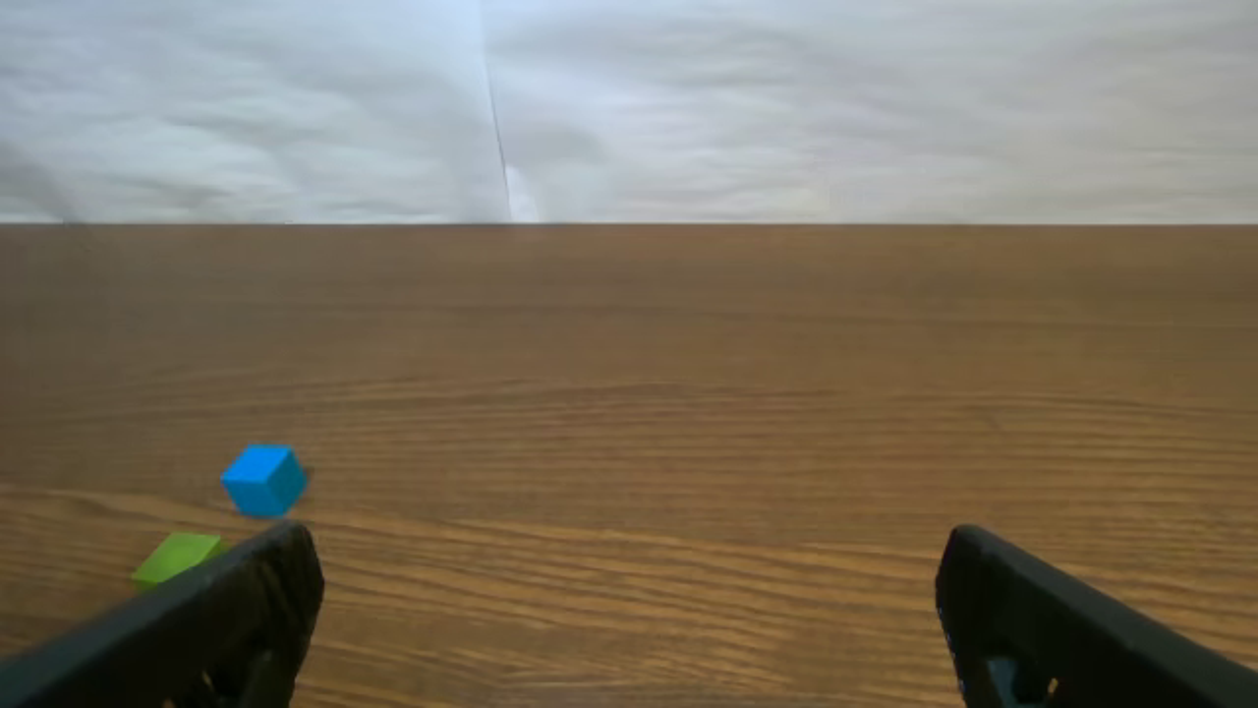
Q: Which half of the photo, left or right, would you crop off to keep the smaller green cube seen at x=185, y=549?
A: Right
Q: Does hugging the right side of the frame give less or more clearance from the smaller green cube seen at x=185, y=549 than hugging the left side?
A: More
